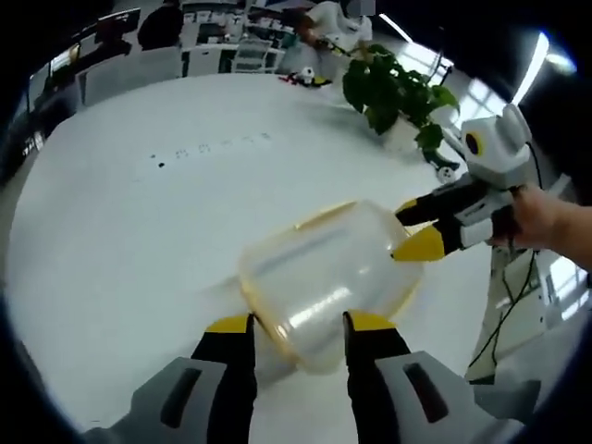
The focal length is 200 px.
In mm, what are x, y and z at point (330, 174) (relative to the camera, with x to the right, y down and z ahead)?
(54, -88, 344)

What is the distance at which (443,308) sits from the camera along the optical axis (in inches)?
9.48

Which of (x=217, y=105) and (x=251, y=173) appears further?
(x=217, y=105)

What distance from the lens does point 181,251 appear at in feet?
0.610

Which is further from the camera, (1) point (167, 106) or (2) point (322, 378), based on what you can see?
(1) point (167, 106)

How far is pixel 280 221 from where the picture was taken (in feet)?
0.821

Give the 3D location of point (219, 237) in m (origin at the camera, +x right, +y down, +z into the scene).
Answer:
(-0.093, 0.016, 0.211)

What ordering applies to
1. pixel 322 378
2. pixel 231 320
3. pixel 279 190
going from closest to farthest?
1. pixel 231 320
2. pixel 322 378
3. pixel 279 190

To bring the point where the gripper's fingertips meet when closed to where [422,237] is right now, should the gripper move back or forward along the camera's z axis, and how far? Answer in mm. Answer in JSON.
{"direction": "forward", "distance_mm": 20}

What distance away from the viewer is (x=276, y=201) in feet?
0.878

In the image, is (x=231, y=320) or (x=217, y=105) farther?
(x=217, y=105)

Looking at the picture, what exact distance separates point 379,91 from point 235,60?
2.452 m

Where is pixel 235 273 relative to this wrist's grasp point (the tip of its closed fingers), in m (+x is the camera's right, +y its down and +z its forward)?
(-0.066, 0.002, 0.069)

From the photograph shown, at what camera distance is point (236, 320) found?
0.095 metres

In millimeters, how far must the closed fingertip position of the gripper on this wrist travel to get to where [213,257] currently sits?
116

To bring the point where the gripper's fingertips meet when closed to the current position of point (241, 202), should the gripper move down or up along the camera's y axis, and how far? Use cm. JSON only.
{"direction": "up", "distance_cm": 7.8}

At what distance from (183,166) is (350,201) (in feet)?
0.897

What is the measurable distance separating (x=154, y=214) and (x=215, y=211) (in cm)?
8.5

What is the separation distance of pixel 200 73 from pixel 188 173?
8.421ft

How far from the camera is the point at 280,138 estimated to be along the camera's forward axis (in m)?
0.371

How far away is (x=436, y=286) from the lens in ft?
0.865

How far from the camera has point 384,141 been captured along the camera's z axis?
487 millimetres

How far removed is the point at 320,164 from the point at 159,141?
31.5 centimetres

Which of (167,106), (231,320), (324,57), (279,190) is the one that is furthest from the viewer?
(324,57)

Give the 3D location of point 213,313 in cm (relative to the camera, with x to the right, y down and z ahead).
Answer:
(-8.4, 8.6, 16.2)

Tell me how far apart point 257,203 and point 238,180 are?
0.162 feet

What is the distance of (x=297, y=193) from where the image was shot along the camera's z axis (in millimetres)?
289
